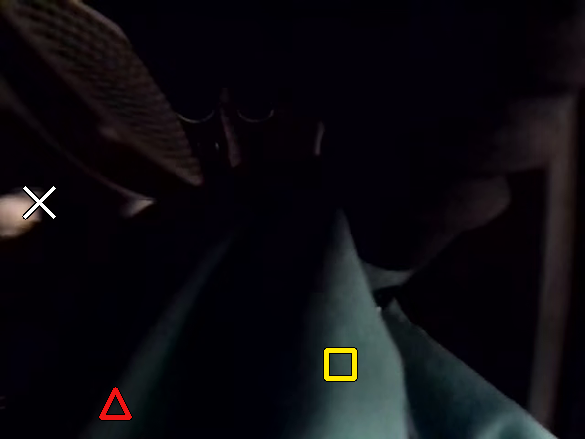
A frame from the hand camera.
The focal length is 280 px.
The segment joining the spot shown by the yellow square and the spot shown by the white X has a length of 0.113 m.
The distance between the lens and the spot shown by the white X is 0.096 m.
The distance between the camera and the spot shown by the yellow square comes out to 0.052 m.
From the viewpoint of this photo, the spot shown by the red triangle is 0.041 m away.
